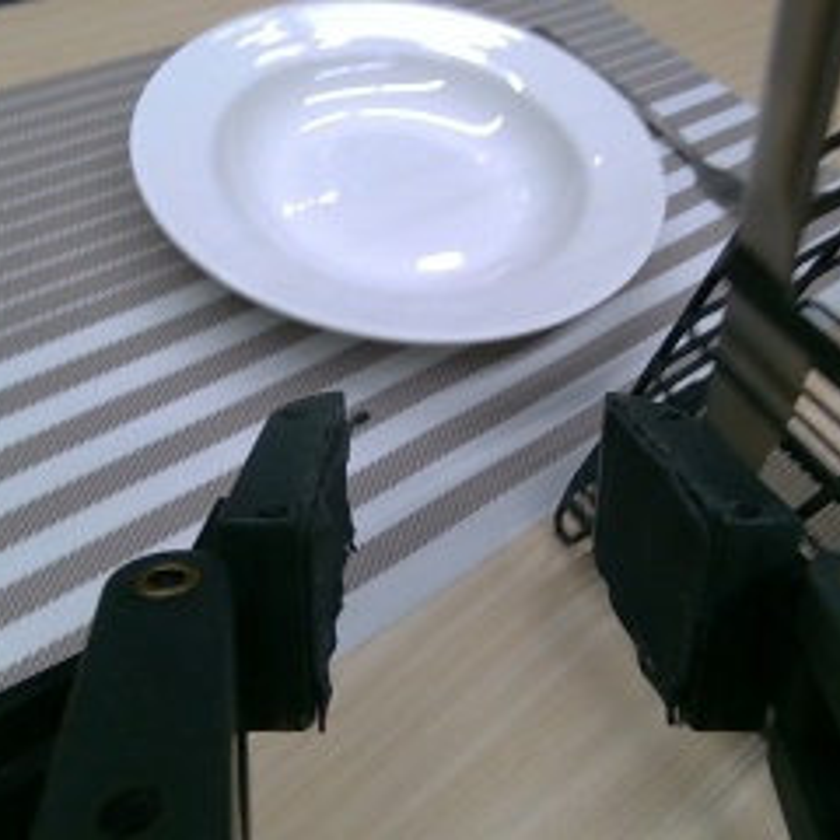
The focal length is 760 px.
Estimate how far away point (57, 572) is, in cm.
22.3
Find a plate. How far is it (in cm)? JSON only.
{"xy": [397, 159], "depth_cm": 33.5}
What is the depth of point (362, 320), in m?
0.246
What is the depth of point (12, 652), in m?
0.209
